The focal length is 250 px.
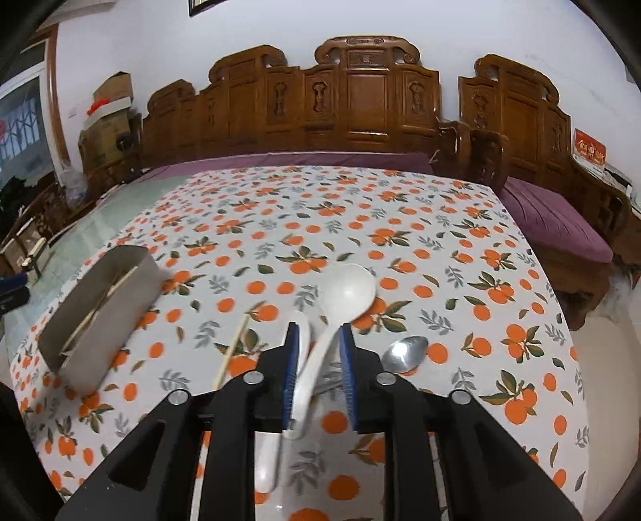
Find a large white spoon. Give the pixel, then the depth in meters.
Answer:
(348, 288), 0.241 meters

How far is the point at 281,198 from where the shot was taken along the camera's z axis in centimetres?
45.4

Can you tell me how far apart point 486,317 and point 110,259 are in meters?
0.51

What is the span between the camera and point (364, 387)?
75 millimetres

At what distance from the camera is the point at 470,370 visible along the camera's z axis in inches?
6.91

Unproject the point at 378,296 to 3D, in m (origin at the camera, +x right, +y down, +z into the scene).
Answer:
(0.063, 0.027, 0.253)

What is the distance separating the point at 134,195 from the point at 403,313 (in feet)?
2.95

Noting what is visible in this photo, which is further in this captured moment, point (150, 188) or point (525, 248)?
point (150, 188)

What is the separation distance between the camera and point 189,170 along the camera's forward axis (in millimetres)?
1182

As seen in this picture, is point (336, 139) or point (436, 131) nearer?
point (436, 131)

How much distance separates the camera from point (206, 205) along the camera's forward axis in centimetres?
47.3

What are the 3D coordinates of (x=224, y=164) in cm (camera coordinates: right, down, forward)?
(-49.9, -55.7, 114.7)

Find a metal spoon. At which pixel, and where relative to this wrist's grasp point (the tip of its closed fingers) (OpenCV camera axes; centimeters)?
(404, 352), offset (6.7, 2.9, 5.1)

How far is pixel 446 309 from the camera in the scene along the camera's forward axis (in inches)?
9.07

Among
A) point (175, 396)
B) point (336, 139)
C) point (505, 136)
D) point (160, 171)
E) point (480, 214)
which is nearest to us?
point (175, 396)

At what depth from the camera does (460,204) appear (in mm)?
405

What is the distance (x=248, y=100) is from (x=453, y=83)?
1.10 m

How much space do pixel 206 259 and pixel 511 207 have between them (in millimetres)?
808

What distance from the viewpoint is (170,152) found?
1422 millimetres
